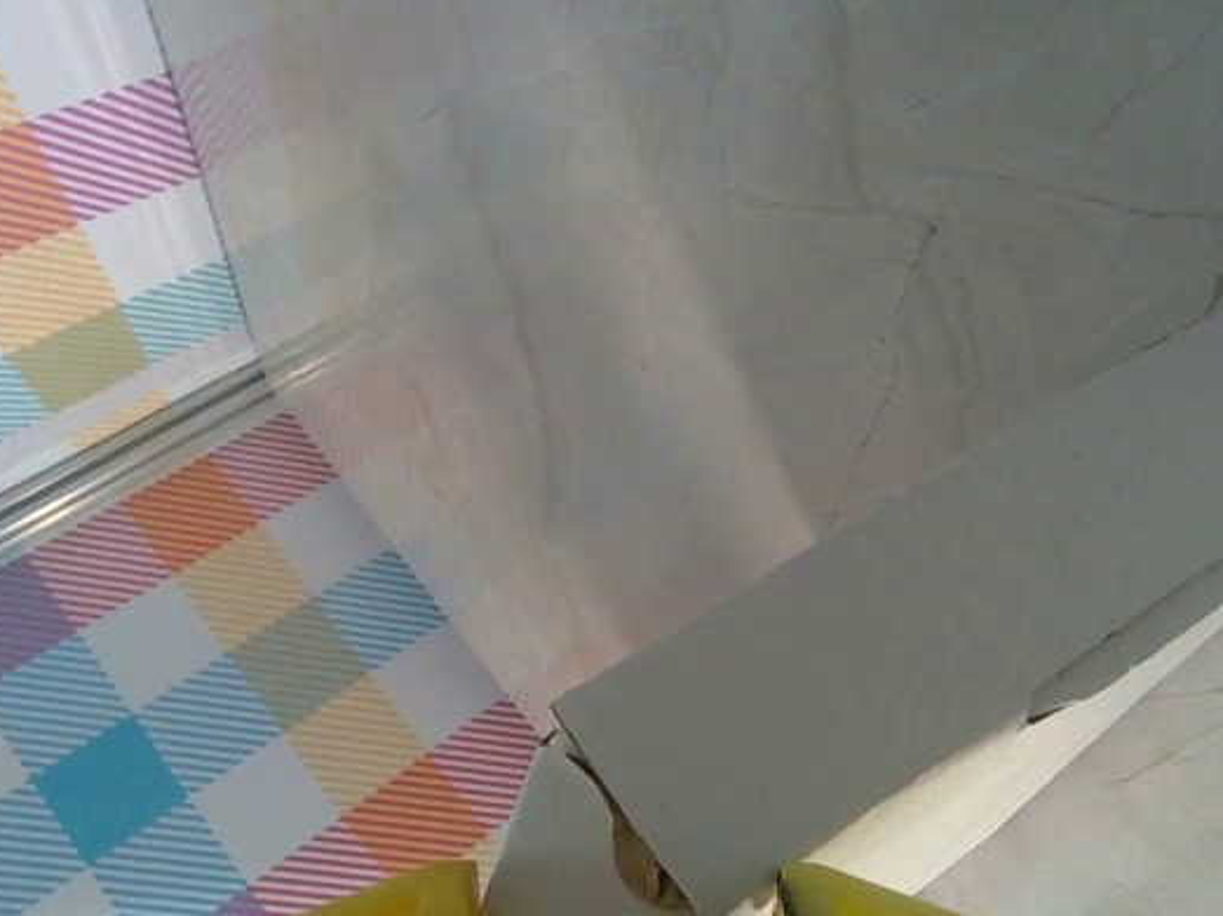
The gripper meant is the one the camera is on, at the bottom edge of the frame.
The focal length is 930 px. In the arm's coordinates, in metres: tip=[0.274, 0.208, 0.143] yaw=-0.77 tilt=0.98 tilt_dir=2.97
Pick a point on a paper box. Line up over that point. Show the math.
Paper box: at (860, 712)
Where the gripper would land: (626, 910)
Error right in the image ≈ 0.001 m
Error up in the image ≈ 0.006 m
Image right, in the arm's axes = (cos(yaw), sin(yaw)) = (cos(-0.77), sin(-0.77)) = (0.718, -0.696)
Image up, in the arm's axes = (-sin(yaw), cos(yaw)) = (0.696, 0.718)
Move = error right * image right + error up * image up = 0.001 * (0.718, -0.696) + 0.006 * (0.696, 0.718) = (0.005, 0.004) m
Goal = tip + move = (0.274, 0.208) + (0.005, 0.004) = (0.279, 0.212) m
Length of the move = sqrt(0.005^2 + 0.004^2) = 0.006 m
Lined up already (within 0.02 m)? 0.006 < 0.02, so yes
